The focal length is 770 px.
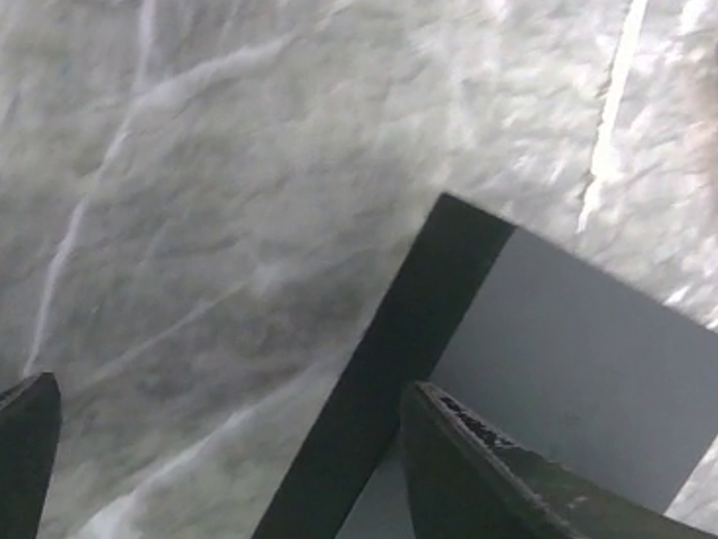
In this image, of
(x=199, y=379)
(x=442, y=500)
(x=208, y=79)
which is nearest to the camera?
(x=442, y=500)

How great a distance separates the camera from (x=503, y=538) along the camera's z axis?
89mm

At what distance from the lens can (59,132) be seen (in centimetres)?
13.0

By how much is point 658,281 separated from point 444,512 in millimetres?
125

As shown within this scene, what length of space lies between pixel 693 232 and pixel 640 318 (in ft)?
0.158

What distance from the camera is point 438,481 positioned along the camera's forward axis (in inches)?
4.69

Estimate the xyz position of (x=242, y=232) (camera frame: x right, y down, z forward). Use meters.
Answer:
(-0.023, -0.007, 0.153)

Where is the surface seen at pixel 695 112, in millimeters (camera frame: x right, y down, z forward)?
(81, -38, 200)

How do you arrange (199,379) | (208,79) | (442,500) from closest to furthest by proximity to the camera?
(442,500)
(208,79)
(199,379)

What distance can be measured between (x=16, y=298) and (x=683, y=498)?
223 mm

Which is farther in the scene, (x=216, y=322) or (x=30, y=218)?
(x=216, y=322)

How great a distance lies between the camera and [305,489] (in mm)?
174

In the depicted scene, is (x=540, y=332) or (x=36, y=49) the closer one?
(x=36, y=49)

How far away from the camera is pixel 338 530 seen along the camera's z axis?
16.2 centimetres

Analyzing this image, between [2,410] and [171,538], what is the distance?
0.070 metres

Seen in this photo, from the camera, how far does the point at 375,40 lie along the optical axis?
152 mm

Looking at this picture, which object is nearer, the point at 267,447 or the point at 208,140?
the point at 208,140

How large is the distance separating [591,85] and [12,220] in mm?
128

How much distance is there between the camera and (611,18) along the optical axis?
0.178 meters

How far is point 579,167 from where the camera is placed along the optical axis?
189 millimetres

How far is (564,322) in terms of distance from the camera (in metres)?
0.170

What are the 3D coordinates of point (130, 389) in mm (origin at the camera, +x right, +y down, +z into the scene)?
(-47, 25, 153)

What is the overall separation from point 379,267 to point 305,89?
0.044 meters
